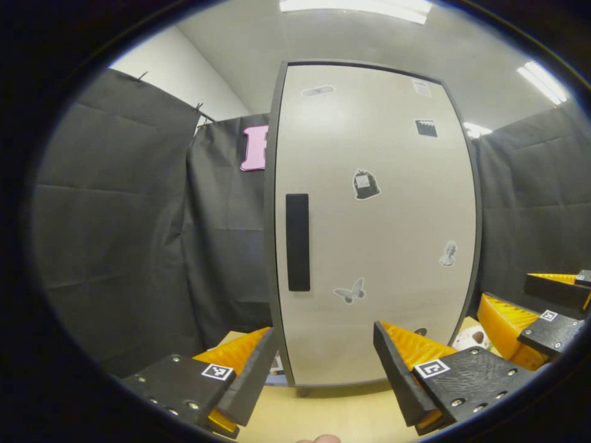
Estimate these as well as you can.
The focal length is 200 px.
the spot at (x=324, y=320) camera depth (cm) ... 29
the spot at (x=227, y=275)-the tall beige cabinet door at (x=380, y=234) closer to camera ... tall beige cabinet door at (x=380, y=234)
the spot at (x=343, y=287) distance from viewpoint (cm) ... 28
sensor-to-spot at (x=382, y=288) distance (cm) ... 28
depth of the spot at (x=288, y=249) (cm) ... 27
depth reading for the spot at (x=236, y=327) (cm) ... 92
